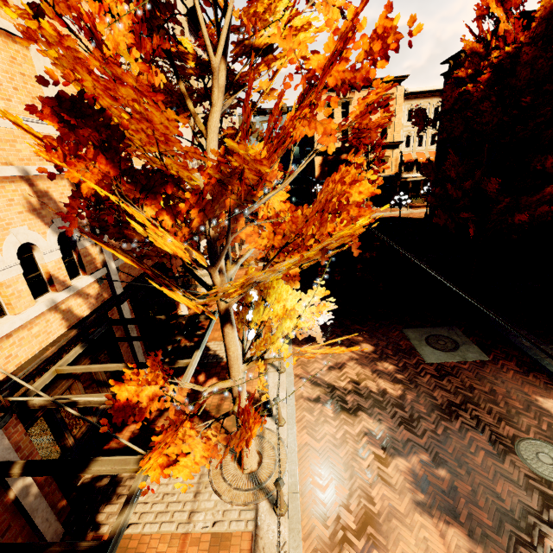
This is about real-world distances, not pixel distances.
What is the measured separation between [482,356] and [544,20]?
10.2 m

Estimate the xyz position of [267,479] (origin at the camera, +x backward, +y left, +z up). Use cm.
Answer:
(-606, 20, -444)

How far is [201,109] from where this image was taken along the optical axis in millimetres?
14195

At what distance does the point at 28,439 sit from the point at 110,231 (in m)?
4.24

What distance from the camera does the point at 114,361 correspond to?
7.90m

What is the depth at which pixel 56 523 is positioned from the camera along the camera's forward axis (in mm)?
5324

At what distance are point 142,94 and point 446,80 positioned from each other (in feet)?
79.0

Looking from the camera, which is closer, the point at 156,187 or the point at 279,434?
the point at 156,187

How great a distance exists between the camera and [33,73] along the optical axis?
5688 millimetres

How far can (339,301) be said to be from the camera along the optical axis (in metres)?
13.8

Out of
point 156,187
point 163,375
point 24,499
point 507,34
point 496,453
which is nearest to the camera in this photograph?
point 156,187

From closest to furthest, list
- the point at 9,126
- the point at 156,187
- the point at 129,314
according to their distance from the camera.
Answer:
the point at 156,187 → the point at 9,126 → the point at 129,314

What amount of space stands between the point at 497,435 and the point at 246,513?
20.0 feet

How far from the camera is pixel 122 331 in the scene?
316 inches

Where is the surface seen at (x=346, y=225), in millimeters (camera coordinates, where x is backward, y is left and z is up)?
(-4020, -1024, 747)

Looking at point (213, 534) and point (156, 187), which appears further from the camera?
point (213, 534)

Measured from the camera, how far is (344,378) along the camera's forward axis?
888 cm

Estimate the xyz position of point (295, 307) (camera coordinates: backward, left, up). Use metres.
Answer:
(-4.59, -0.31, -0.51)

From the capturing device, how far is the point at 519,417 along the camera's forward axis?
708cm

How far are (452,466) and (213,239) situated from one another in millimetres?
7067

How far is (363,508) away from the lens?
553 centimetres

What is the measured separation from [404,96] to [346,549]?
139 feet

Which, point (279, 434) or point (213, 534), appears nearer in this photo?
point (213, 534)
